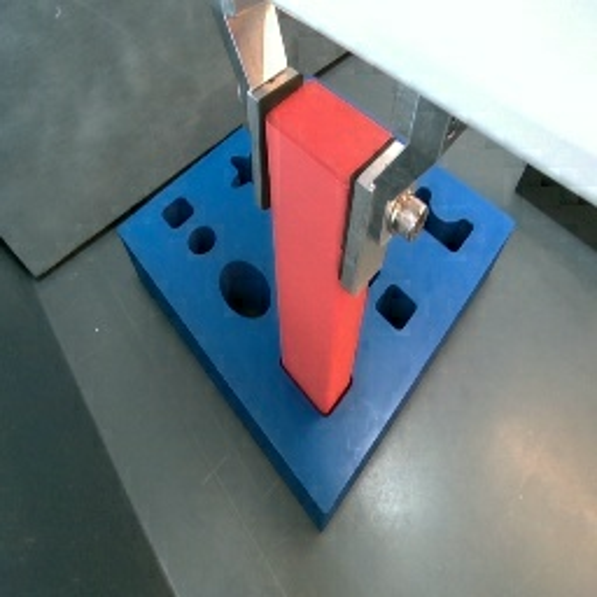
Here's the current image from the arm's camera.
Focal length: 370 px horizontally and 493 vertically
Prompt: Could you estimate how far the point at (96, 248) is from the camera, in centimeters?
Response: 35.7 cm.

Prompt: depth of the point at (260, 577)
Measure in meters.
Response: 0.233 m.

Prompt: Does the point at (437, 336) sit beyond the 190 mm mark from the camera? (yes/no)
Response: Yes.

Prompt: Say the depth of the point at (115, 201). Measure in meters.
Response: 0.365 m.

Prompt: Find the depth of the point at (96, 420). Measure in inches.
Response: 11.1 in.

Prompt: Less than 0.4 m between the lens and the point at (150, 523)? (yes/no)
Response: Yes.

